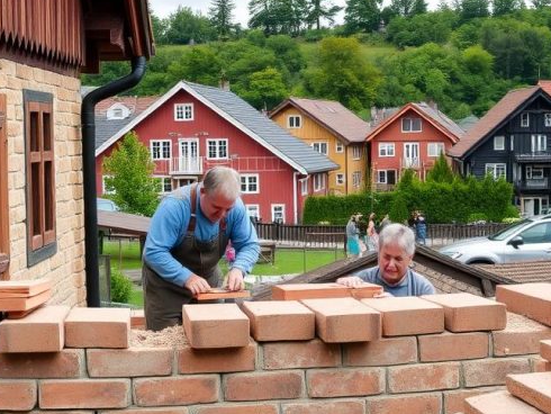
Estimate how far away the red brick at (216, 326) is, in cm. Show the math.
Edges: (182, 326), (250, 326)
Physical size ≈ 26.4 cm
Size in the image = 250 - 182 = 68 px
Focal length ≈ 960 px
Depth = focal length × physical size / size in the image = 960 × 26.4 / 68 = 372.7 cm
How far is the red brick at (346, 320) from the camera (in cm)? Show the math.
Edges: (302, 301), (379, 337)
Physical size ≈ 33.7 cm
Size in the image = √((379 - 302)² + (337 - 301)²) = 85 px
Depth = focal length × physical size / size in the image = 960 × 33.7 / 85 = 380.6 cm
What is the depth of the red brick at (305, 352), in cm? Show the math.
Edges: (260, 356), (340, 352)
Physical size ≈ 32.4 cm
Size in the image = √((340 - 260)² + (356 - 352)²) = 80 px
Depth = focal length × physical size / size in the image = 960 × 32.4 / 80 = 388.8 cm
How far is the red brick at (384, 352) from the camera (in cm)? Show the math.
Edges: (343, 353), (417, 350)
Physical size ≈ 30.2 cm
Size in the image = √((417 - 343)² + (353 - 350)²) = 74 px
Depth = focal length × physical size / size in the image = 960 × 30.2 / 74 = 391.8 cm
